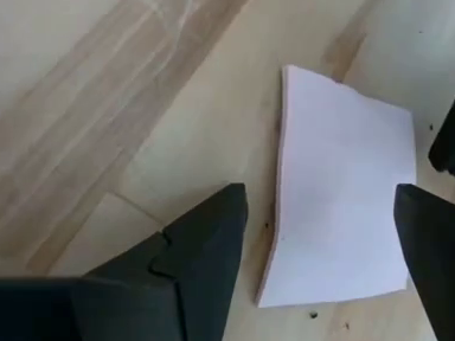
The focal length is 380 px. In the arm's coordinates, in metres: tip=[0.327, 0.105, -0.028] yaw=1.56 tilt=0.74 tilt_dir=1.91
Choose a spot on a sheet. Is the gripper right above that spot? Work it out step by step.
Sheet: pixel (344, 192)
Where the gripper would land: (294, 192)
Offset right in the image ~ 0.020 m
Offset up in the image ~ -0.004 m
Image right, in the arm's axes = (cos(yaw), sin(yaw)) = (cos(1.56), sin(1.56)) = (0.011, 1.000)
Image up, in the arm's axes = (-sin(yaw), cos(yaw)) = (-1.000, 0.011)
Move = offset right * image right + offset up * image up = 0.020 * (0.011, 1.000) + (-0.004) * (-1.000, 0.011) = (0.004, 0.020) m
Target = tip + move = (0.327, 0.105) + (0.004, 0.020) = (0.331, 0.125) m
Distance to move = sqrt(0.004**2 + 0.020**2) = 0.02040 m
Lined up (within 0.02 m)? 0.02040 >= 0.02, so no
